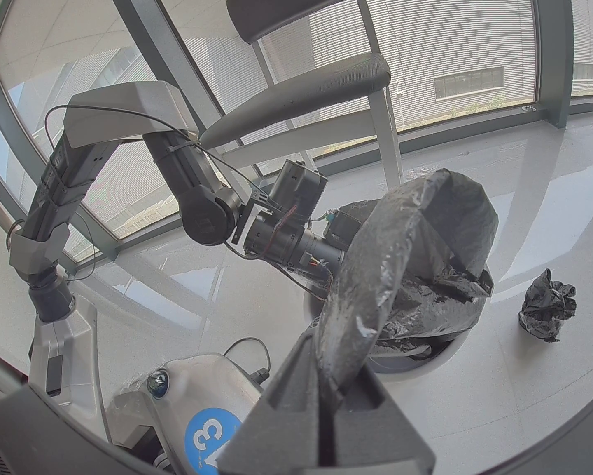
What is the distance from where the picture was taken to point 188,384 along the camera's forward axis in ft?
0.916

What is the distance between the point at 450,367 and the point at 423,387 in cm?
6.8

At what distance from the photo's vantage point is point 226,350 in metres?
0.600

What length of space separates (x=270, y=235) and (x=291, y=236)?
24mm

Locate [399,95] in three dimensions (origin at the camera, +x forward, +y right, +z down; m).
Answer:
(0.659, 0.393, -0.549)

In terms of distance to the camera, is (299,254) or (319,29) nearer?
(299,254)

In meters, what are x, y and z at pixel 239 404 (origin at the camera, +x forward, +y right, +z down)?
(0.251, -0.082, 0.229)

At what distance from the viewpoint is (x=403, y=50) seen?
0.523 meters

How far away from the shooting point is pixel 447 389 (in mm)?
302

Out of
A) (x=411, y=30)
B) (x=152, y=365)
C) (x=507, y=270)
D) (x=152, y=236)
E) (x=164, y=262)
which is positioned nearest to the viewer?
(x=507, y=270)

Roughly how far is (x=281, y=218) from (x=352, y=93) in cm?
19.2

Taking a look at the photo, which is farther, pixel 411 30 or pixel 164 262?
pixel 164 262

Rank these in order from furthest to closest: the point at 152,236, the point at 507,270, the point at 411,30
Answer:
1. the point at 152,236
2. the point at 411,30
3. the point at 507,270

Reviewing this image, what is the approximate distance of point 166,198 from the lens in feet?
3.775

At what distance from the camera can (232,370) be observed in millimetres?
298

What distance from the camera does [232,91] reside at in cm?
70.3

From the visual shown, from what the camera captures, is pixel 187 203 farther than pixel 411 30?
No

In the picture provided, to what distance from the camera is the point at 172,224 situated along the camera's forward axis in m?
1.217

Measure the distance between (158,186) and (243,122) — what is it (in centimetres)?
102.2

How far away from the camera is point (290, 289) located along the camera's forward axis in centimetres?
63.7

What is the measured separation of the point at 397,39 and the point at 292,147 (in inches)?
25.45

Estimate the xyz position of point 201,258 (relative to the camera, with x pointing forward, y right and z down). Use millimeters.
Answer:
(942, -435, 100)

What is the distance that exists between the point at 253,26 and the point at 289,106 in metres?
0.451
